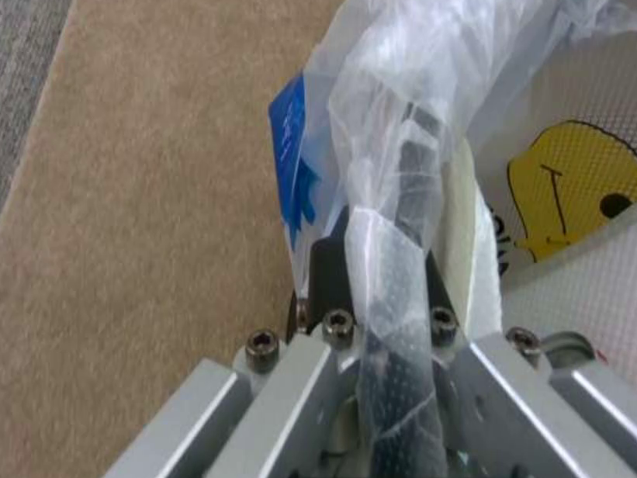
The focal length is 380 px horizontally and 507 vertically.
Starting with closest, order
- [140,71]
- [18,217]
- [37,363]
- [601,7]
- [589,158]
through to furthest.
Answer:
[601,7] → [589,158] → [37,363] → [18,217] → [140,71]

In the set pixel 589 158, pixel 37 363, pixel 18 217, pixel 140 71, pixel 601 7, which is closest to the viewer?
pixel 601 7

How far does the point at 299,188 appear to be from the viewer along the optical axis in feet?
0.529

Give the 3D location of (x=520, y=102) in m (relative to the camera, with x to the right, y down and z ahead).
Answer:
(0.097, -0.049, 0.178)

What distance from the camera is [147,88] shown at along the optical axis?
43.9 cm

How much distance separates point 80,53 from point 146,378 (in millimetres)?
296

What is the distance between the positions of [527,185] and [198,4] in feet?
1.426

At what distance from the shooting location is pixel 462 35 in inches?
4.44

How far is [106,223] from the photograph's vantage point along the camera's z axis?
0.386 metres

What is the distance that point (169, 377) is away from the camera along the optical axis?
0.354 meters

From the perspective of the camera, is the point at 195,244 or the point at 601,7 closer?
the point at 601,7

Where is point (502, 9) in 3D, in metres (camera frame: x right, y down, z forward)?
(0.059, -0.055, 0.118)

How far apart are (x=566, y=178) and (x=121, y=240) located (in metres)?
0.382

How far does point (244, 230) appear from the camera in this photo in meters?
0.409

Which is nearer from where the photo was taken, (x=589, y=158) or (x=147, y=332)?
(x=589, y=158)

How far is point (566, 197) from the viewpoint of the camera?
0.216 meters

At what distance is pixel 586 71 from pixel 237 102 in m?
0.368

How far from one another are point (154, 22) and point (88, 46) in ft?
0.255

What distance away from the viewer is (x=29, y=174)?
387 millimetres

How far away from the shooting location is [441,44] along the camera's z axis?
0.112 m

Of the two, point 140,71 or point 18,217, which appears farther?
point 140,71

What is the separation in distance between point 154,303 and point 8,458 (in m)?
0.142

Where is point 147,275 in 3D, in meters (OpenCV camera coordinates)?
(-0.169, 0.027, 0.378)
